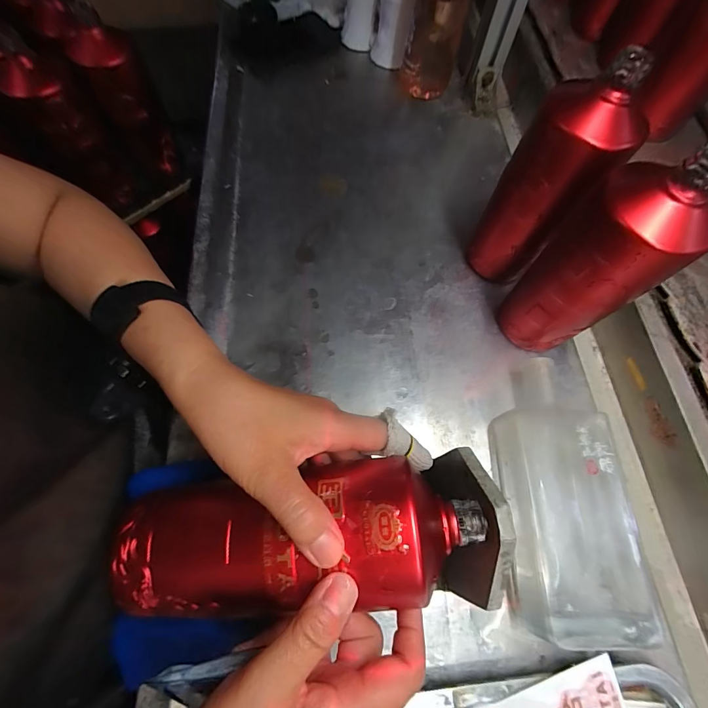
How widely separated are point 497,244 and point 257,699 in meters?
0.408

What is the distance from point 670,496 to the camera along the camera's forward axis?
14.25 inches

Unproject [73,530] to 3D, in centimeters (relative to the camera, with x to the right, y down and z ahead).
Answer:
(-18.9, 11.9, 24.7)

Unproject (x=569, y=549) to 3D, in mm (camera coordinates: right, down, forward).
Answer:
(167, 151, 285)

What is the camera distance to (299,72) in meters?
0.627

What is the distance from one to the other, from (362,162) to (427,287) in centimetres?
22.8

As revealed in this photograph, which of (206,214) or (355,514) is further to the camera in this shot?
(206,214)

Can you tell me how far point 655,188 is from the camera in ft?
0.827

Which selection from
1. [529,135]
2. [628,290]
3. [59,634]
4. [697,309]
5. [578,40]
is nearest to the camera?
[59,634]

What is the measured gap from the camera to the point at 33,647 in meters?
0.214

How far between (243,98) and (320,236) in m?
0.278

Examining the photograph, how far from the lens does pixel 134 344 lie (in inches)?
9.42

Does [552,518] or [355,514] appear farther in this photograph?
[552,518]

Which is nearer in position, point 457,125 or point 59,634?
point 59,634

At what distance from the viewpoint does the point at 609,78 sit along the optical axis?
281 mm

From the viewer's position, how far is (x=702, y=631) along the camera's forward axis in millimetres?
338

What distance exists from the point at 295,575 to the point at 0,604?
0.159 m

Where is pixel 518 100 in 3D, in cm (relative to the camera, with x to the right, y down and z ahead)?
(30.0, -46.2, 67.0)

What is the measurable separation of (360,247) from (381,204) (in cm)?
8.3

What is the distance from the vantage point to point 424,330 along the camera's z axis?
408 mm

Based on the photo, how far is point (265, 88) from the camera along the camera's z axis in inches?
21.46

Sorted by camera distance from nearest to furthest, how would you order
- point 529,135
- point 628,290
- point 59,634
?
point 59,634 → point 628,290 → point 529,135

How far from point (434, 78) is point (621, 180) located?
48.1cm
